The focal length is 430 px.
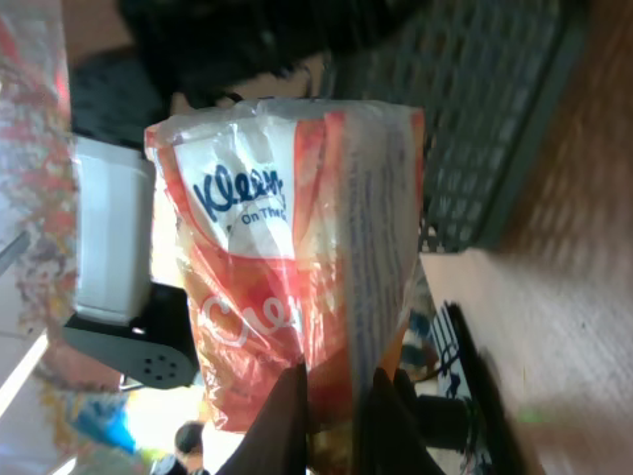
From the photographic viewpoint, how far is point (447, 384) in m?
0.60

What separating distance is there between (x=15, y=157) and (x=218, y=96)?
3372mm

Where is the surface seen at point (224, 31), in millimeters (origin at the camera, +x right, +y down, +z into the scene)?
(-63, -143, 296)

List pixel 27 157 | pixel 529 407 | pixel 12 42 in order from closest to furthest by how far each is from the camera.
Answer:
pixel 529 407 → pixel 12 42 → pixel 27 157

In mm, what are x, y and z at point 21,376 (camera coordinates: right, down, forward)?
(-2488, 1176, 3652)

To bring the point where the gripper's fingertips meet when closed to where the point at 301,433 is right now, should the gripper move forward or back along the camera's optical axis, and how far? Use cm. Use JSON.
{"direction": "back", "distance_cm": 2.1}

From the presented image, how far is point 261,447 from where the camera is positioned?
0.06 metres

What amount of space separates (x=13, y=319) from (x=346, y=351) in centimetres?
425.4

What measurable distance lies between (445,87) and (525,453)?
41.2 centimetres

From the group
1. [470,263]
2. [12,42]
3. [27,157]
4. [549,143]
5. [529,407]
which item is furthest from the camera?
[27,157]

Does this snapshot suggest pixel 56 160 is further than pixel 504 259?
Yes

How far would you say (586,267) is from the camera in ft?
1.36

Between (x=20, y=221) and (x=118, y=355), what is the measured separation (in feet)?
11.22

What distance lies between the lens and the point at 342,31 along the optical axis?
29.2 cm

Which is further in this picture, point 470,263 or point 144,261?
point 470,263

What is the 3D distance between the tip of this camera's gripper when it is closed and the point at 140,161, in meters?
0.29

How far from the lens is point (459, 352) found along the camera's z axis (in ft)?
1.96

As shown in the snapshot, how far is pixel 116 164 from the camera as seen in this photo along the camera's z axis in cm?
33.7

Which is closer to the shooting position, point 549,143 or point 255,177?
point 255,177

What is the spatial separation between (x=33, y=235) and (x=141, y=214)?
3500mm

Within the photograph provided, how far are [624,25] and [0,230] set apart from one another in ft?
12.59

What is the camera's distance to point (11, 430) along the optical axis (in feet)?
12.55

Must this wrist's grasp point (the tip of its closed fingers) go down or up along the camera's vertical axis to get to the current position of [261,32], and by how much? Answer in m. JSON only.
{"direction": "up", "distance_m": 0.176}

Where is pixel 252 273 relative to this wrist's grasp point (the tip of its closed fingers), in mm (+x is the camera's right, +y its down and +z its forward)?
(-17, -26, 3)

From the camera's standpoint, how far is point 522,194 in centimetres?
54.4

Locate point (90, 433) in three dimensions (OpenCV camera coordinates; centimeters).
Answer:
(-206.6, 179.3, 394.3)

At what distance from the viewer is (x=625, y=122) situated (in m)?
0.40
